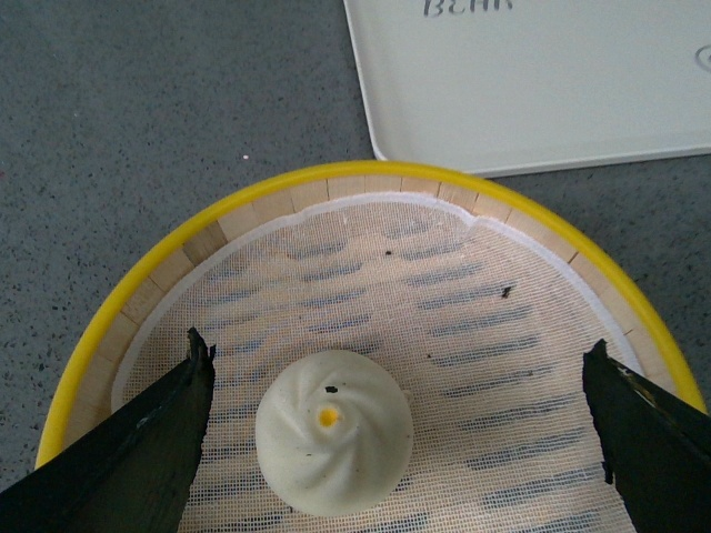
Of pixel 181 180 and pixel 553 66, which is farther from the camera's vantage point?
pixel 553 66

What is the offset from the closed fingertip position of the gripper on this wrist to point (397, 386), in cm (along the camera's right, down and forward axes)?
(0.7, 2.1, 6.4)

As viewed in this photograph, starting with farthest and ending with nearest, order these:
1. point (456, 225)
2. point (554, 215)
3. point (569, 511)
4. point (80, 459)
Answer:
1. point (456, 225)
2. point (554, 215)
3. point (569, 511)
4. point (80, 459)

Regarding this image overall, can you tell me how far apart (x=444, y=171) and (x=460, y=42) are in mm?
207

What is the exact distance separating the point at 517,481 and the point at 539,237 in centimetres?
9.8

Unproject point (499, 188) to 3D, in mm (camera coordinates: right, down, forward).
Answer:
(62, -37, 191)

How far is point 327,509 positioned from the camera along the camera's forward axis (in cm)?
14.5

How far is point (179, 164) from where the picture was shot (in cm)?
28.3

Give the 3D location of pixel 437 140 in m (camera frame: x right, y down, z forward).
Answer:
(0.054, -0.088, 0.294)

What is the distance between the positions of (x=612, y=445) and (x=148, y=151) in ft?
0.981

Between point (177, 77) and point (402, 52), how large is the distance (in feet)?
0.562

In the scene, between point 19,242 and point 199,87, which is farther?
point 199,87

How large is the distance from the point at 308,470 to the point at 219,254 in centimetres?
10.3

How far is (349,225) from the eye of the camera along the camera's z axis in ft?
0.710

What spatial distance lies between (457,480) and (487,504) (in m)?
0.013

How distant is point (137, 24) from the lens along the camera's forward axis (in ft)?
1.205

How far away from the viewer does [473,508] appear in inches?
6.36

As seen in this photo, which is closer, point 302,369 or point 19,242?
point 302,369

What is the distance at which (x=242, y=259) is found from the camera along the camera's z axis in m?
0.208

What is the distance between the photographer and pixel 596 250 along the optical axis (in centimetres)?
17.5

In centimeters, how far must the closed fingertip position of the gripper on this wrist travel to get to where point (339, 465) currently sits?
5.9

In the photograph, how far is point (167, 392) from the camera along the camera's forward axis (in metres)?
0.082

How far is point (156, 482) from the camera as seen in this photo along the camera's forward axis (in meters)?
0.076

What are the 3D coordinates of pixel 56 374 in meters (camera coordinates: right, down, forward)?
(-0.148, 0.050, 0.217)

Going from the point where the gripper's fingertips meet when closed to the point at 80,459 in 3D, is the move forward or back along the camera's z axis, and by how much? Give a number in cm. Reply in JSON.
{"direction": "back", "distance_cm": 3.6}

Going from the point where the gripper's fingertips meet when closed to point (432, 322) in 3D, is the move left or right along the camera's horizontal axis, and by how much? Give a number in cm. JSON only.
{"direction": "right", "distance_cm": 2.6}

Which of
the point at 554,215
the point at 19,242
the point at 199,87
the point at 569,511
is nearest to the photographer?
the point at 569,511
